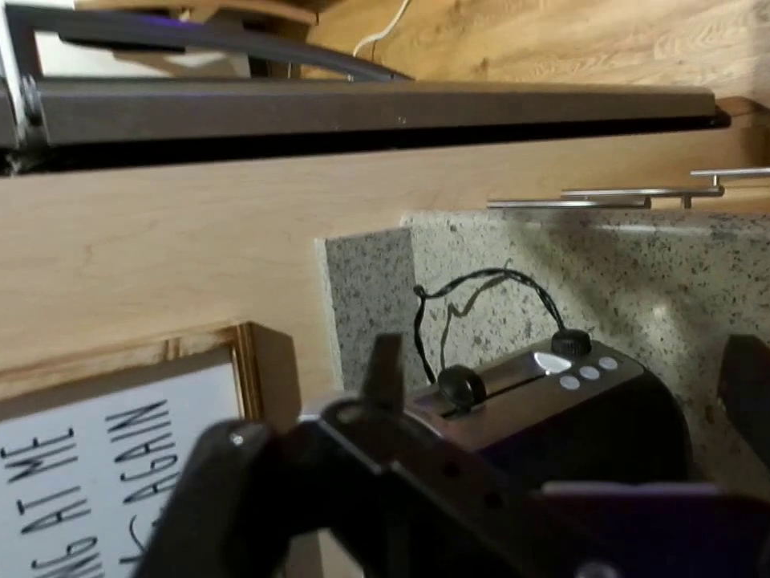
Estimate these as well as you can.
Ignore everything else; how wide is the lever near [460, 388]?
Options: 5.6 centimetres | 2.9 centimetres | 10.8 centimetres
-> 2.9 centimetres
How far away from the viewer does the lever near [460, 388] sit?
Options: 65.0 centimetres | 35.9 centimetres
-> 35.9 centimetres
